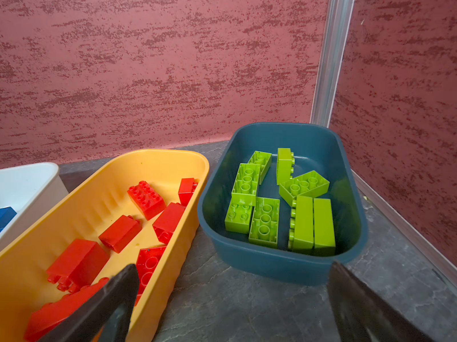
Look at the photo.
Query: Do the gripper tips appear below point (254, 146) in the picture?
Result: yes
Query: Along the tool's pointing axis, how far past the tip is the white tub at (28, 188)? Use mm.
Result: approx. 213 mm
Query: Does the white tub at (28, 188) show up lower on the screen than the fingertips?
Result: no
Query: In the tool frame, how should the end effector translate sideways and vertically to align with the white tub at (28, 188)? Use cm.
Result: left by 33.3 cm, down by 8.8 cm
